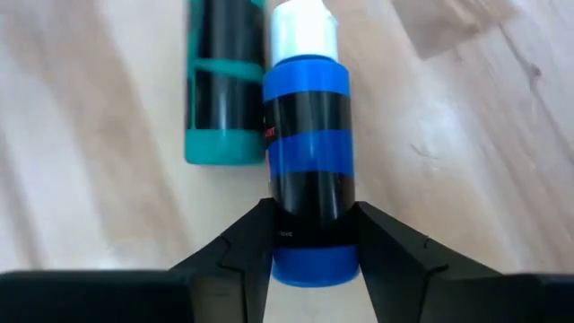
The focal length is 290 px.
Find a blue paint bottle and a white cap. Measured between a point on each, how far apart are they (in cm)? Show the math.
Blue paint bottle: pixel (306, 81), depth ≈ 9.7 cm
White cap: pixel (303, 22), depth ≈ 10.3 cm
Difference across the image ≈ 2.2 cm
Depth difference = 10.3 − 9.7 = 0.6 cm
Straight-line distance = √(difference across the image² + depth difference²) = √(2.2² + 0.6²) = 2.3 cm
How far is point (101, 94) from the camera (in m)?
0.158
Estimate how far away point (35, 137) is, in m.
0.168
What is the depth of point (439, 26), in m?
0.120
